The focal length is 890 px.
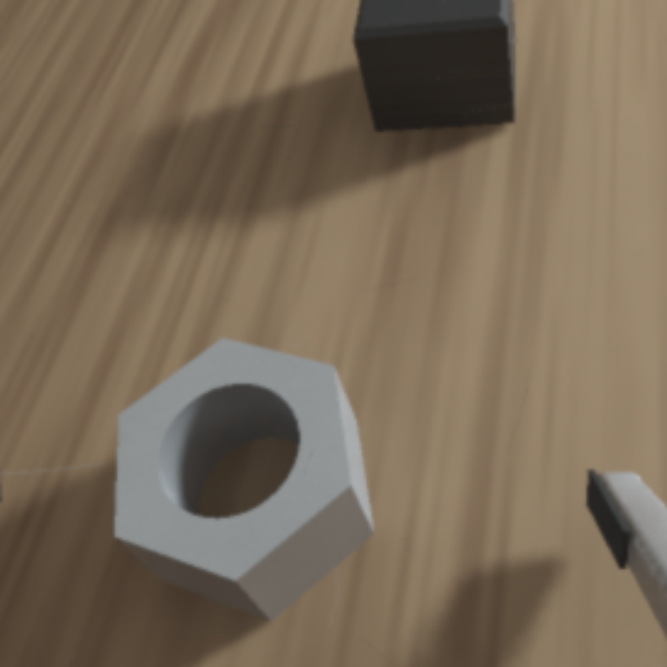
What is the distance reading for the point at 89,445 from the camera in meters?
0.18

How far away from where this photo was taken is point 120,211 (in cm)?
21.5

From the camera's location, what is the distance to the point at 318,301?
187 mm

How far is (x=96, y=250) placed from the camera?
0.21 meters

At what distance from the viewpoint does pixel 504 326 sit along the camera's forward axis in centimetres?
17.4

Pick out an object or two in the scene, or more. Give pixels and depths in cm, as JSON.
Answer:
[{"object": "block", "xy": [438, 37], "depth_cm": 18.4}, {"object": "nut", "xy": [206, 431], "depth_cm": 16.3}]

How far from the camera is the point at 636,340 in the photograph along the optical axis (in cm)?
16.6

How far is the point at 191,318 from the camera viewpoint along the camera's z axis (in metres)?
0.19

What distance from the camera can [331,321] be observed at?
0.18 meters
